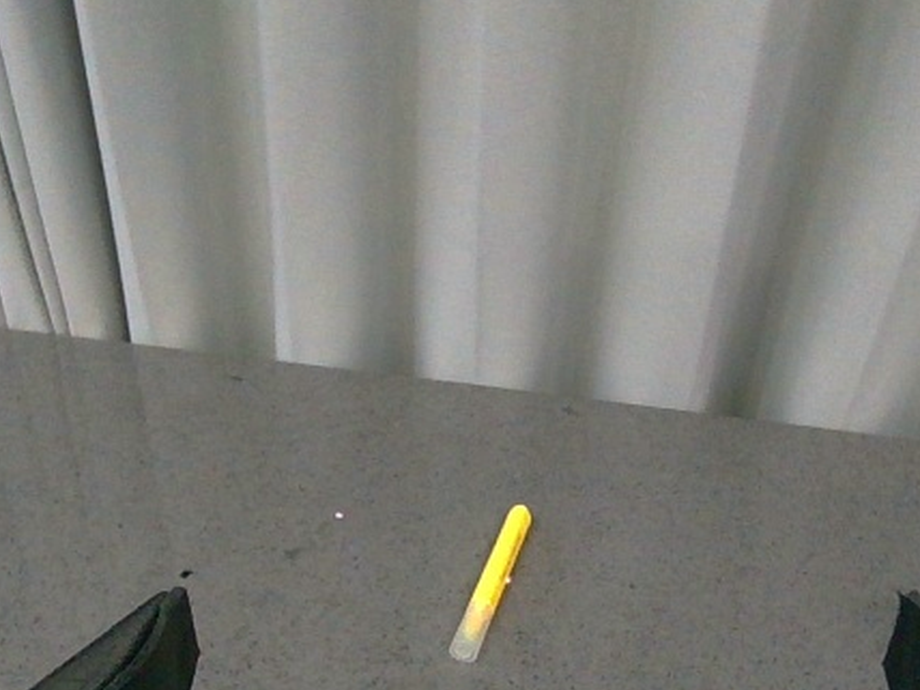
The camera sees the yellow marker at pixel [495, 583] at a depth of 19.5 inches.
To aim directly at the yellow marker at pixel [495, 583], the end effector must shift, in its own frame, down.
